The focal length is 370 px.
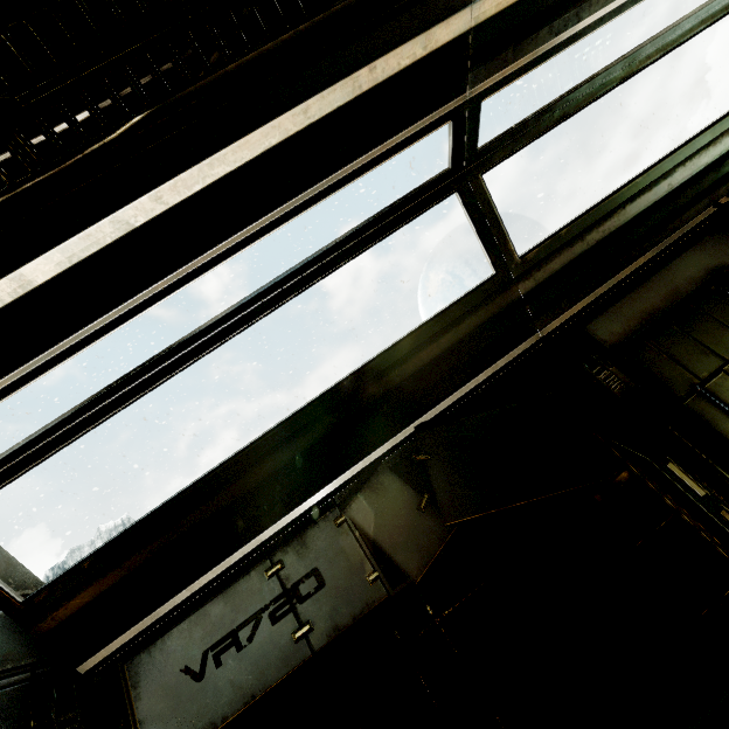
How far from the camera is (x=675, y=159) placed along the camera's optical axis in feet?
8.74

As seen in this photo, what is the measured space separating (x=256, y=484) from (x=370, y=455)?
2.43 ft

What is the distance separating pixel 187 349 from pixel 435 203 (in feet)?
5.54

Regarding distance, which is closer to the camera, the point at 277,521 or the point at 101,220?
the point at 101,220

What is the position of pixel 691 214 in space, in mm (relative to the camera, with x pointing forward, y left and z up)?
(2781, -2431, 1116)

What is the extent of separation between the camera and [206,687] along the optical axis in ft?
6.94

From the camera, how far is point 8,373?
5.28ft

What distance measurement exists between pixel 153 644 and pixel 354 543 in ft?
4.43

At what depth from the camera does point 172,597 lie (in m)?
2.30

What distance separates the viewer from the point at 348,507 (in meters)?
2.39

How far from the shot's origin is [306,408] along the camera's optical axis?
2303 millimetres

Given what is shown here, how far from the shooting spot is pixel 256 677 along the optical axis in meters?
2.09

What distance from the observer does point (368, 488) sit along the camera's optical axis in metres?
2.42

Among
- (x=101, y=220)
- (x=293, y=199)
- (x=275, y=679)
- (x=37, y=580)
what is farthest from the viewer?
(x=37, y=580)

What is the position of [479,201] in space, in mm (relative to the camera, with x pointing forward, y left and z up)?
(2347, -723, 1023)

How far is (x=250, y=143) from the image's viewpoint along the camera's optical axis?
4.90 feet

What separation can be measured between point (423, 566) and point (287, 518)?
88 centimetres

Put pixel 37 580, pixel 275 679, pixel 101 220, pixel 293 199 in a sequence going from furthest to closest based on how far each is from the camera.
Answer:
pixel 37 580
pixel 275 679
pixel 293 199
pixel 101 220

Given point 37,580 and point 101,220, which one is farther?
point 37,580

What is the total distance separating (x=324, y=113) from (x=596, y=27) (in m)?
1.73

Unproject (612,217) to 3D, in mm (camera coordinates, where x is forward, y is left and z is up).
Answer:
(2615, -1738, 1025)

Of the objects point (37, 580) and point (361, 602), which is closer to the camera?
point (361, 602)

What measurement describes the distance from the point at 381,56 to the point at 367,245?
89 cm
